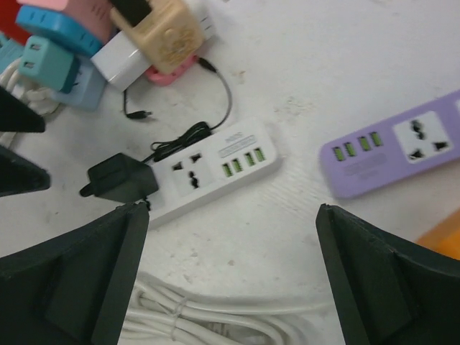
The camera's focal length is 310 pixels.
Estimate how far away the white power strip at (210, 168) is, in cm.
28.0
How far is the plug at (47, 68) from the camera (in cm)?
30.3
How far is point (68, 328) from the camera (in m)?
0.082
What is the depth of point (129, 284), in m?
0.129
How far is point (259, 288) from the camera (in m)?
0.280
